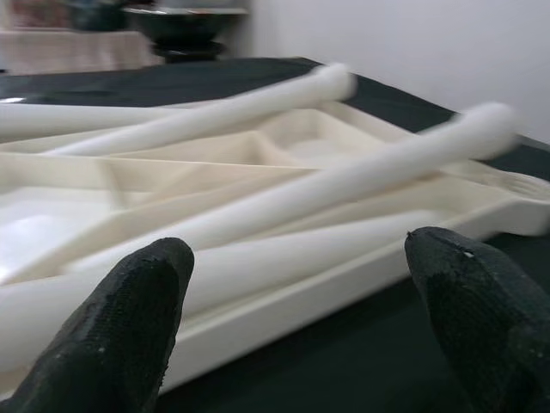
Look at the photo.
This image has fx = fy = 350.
Question: Depth-wise, point (131, 335) or point (346, 82): which comes first?
Answer: point (131, 335)

Question: Say how far point (538, 305) is from point (272, 316). In inches, please.
Answer: 5.2

Question: Report the point-to-point distance between point (346, 82) and point (131, 335). In inches, please.
Answer: 17.4

Question: what depth is point (466, 287) at
In inches, please.
Answer: 2.8

Question: Need to know the nearer one: point (113, 332) or point (272, 316).
Answer: point (113, 332)

Question: What's the straight distance from point (144, 390) over to point (466, 287) in inches?
Answer: 2.7

